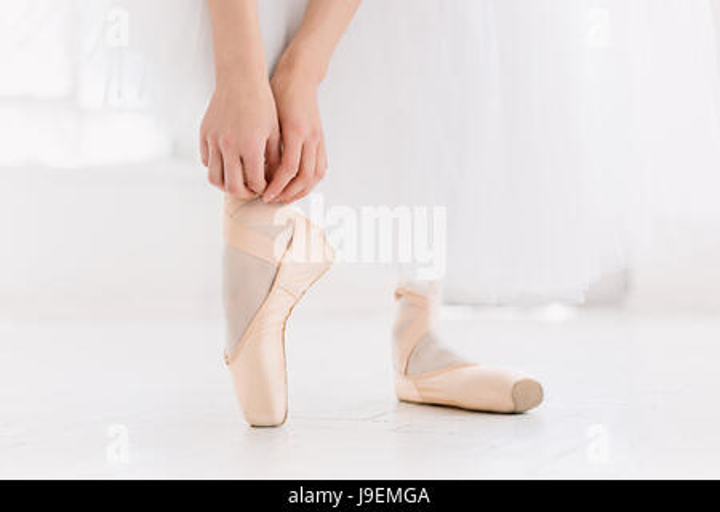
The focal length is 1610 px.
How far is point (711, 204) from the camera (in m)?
1.735
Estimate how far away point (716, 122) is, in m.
1.729
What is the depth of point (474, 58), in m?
1.651
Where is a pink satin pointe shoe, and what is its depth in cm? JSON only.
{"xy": [274, 317], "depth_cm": 164.7}
